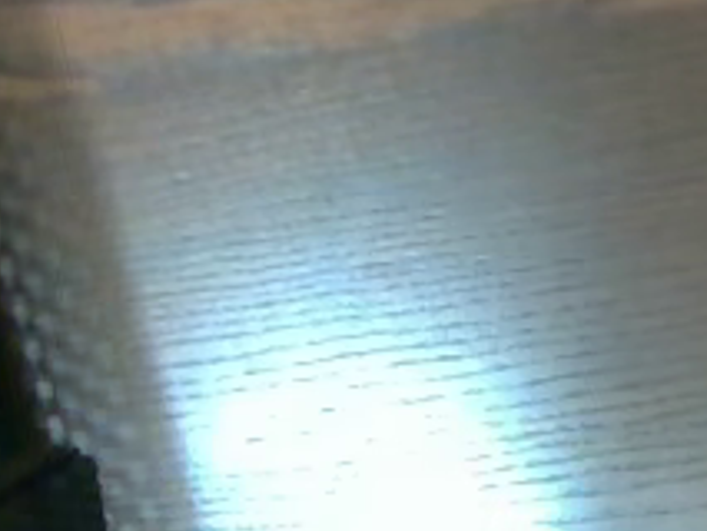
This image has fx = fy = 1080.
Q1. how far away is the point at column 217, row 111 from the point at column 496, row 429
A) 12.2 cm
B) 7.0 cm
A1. A) 12.2 cm

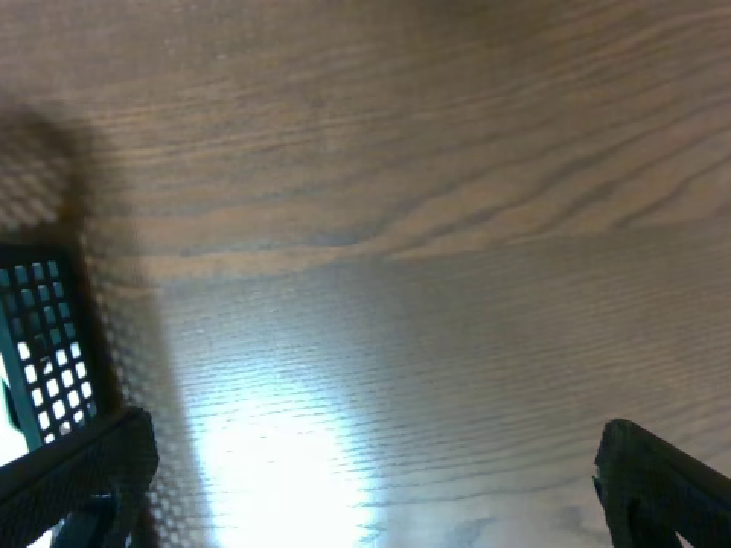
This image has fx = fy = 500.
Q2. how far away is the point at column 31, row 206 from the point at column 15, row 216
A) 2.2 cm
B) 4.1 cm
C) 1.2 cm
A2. C) 1.2 cm

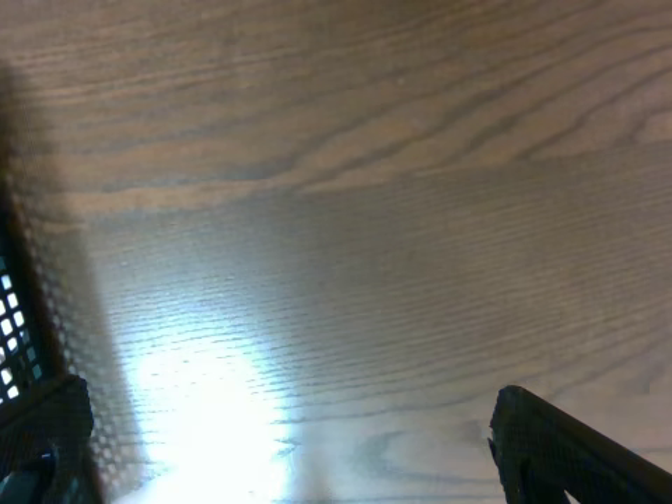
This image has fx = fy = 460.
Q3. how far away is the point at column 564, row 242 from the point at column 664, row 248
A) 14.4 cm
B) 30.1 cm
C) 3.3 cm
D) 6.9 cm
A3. D) 6.9 cm

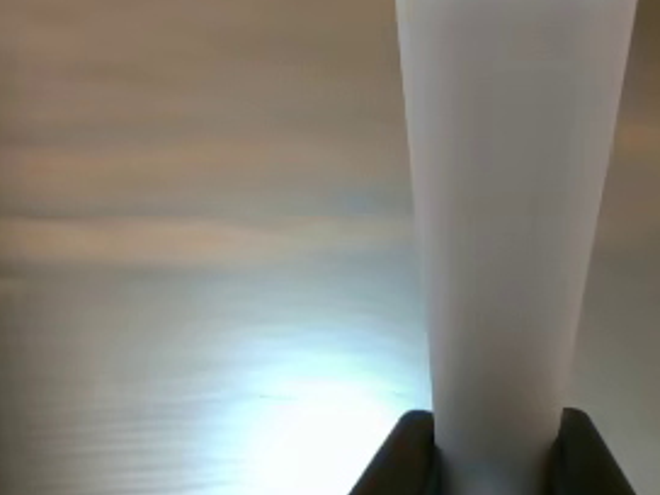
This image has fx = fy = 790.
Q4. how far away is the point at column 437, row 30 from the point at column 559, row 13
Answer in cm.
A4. 1.1 cm

